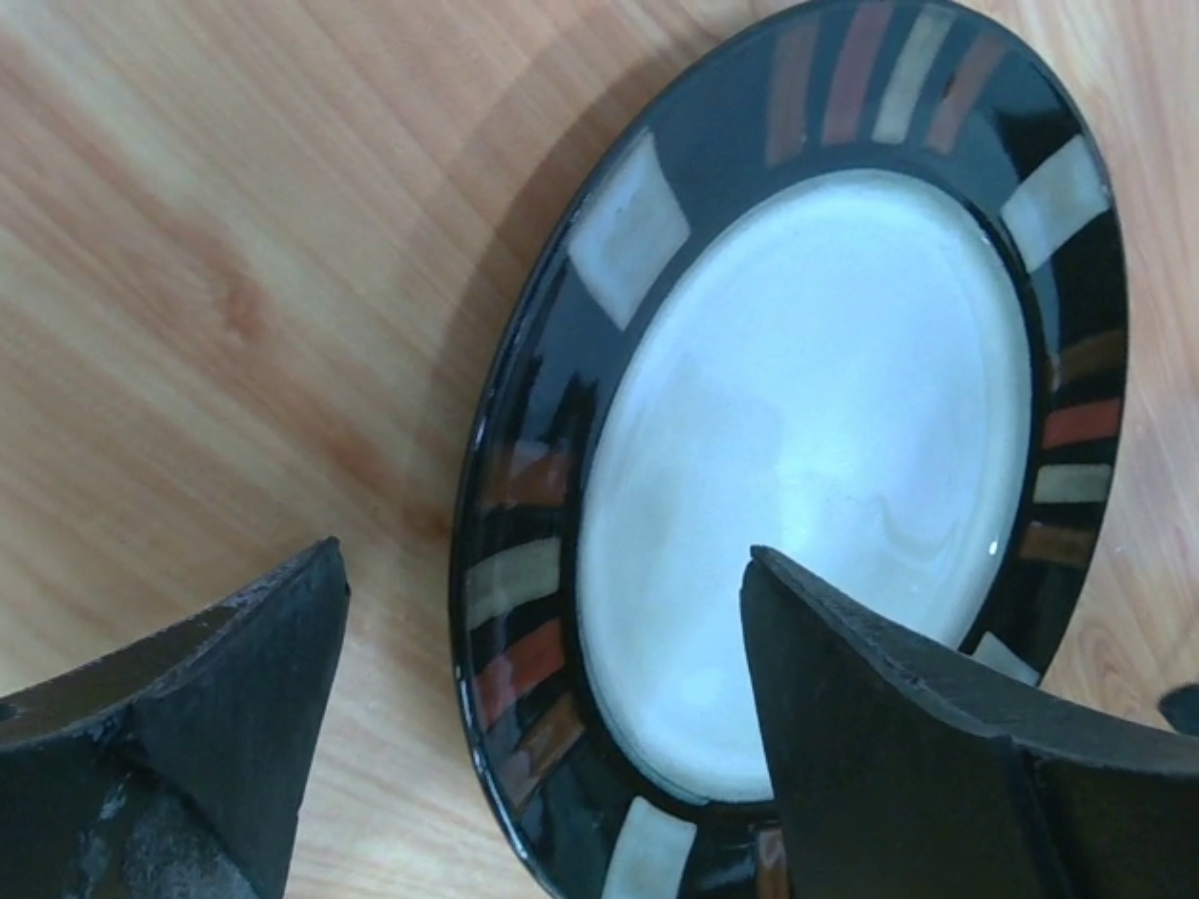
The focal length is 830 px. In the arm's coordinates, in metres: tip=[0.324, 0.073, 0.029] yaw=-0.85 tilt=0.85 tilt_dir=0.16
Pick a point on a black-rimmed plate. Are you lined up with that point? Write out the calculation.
Black-rimmed plate: at (806, 373)
Going straight down, the gripper lands at: (535, 559)
Error right in the picture ≈ 0.080 m
Error up in the picture ≈ 0.031 m
Picture right, in the arm's axes = (cos(yaw), sin(yaw)) = (cos(-0.85), sin(-0.85)) = (0.660, -0.751)
Picture up, in the arm's axes = (-sin(yaw), cos(yaw)) = (0.751, 0.660)
Move = error right × picture right + error up × picture up = 0.080 × (0.660, -0.751) + 0.031 × (0.751, 0.660) = (0.076, -0.040) m
New position = tip + move = (0.324, 0.073) + (0.076, -0.040) = (0.400, 0.033) m
Length of the move = √(0.076² + (-0.040)²) = 0.086 m
Lined up (within 0.02 m)? 0.086 ≥ 0.02, so no
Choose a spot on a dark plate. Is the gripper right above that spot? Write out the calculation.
Dark plate: at (896, 86)
Going straight down, the gripper lands at: (535, 559)
Error right in the picture ≈ 0.085 m
Error up in the picture ≈ 0.093 m
Picture right, in the arm's axes = (cos(yaw), sin(yaw)) = (cos(-0.85), sin(-0.85)) = (0.660, -0.751)
Picture up, in the arm's axes = (-sin(yaw), cos(yaw)) = (0.751, 0.660)
Move = error right × picture right + error up × picture up = 0.085 × (0.660, -0.751) + 0.093 × (0.751, 0.660) = (0.126, -0.002) m
New position = tip + move = (0.324, 0.073) + (0.126, -0.002) = (0.450, 0.071) m
Length of the move = √(0.126² + (-0.002)²) = 0.126 m
Lined up (within 0.02 m)? 0.126 ≥ 0.02, so no
